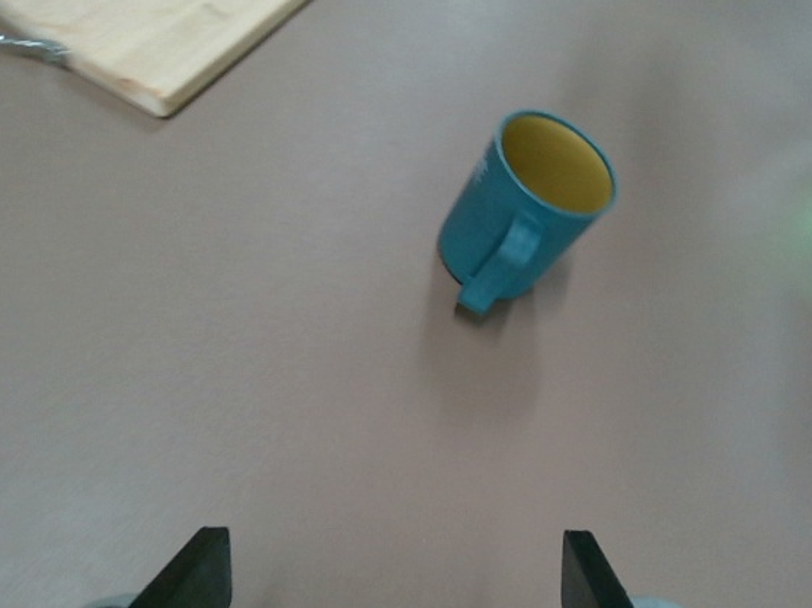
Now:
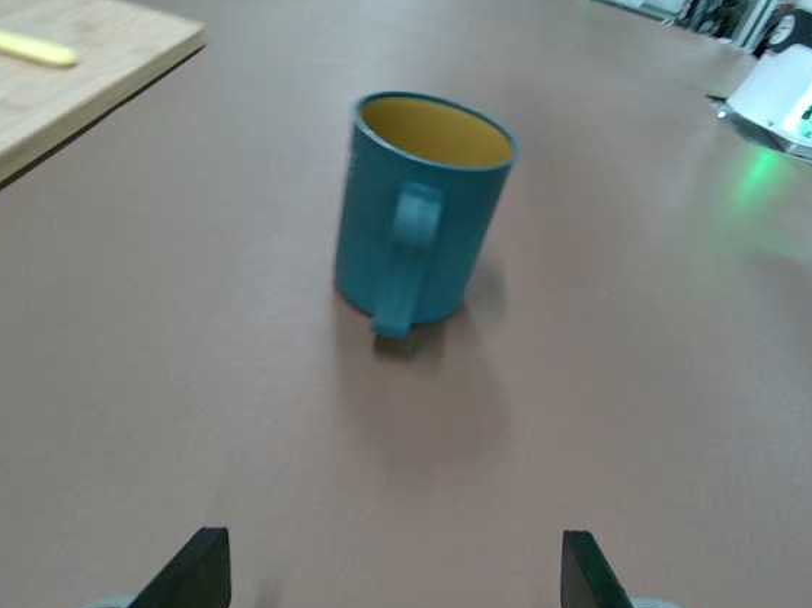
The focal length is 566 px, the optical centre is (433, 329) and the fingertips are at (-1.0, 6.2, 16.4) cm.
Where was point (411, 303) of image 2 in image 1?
[495, 294]
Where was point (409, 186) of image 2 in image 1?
[522, 214]
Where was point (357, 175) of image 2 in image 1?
[483, 182]
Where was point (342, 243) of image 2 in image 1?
[454, 222]
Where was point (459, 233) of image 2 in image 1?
[547, 251]
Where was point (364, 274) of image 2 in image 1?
[465, 253]
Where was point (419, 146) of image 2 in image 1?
[539, 178]
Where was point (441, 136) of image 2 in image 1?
[558, 170]
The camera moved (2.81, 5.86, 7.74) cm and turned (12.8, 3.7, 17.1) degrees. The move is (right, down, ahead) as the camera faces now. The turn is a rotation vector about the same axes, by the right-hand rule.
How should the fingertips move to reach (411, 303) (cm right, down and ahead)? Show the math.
Same point in image 1: (495, 294)
Lens distortion: small
Without the rotation = (495, 294) rotated by (-12.8, -3.7, -17.1) degrees = (465, 408)
Disparity in y = 408 - 303 = 105 px
Pixels from centre = 408 - 329 = 79 px
Depth = (focal length × move down - pixels from centre × move ahead) / disparity = (566 × 5.86 - 79 × 7.74) / 105 = (3316.76 - 611.46) / 105 = 2705.3 / 105 = 25.8 cm
Right of the camera = (x - centre x) × depth / focal length = (411 - 433) × 25.8 / 566 = -1.0 cm
Down from the camera = (y - centre y) × depth / focal length = (303 - 329) × 25.8 / 566 = -1.2 cm
Offset = (right, down, depth) - fingertips = (-1.0, -1.2, 25.8) - (-1.0, 6.2, 16.4) = (0.0, -7.4, 9.4) cm
Between the fingers? no
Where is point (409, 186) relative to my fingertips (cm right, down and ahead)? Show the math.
Same point in image 1: (522, 214)
Lens distortion: small
Without the rotation = (522, 214) rotated by (-12.8, -3.7, -17.1) degrees = (466, 326)
Disparity in y = 326 - 186 = 140 px
Pixels from centre = 326 - 329 = -3 px
Depth = (focal length × move down - pixels from centre × move ahead) / disparity = (566 × 5.86 - (-3) × 7.74) / 140 = (3316.76 - (-23.22)) / 140 = 3339.98 / 140 = 23.9 cm
Right of the camera = (x - centre x) × depth / focal length = (409 - 433) × 23.9 / 566 = -1.0 cm
Down from the camera = (y - centre y) × depth / focal length = (186 - 329) × 23.9 / 566 = -6.0 cm
Offset = (right, down, depth) - fingertips = (-1.0, -6.0, 23.9) - (-1.0, 6.2, 16.4) = (0.0, -12.2, 7.5) cm
Between the fingers? no
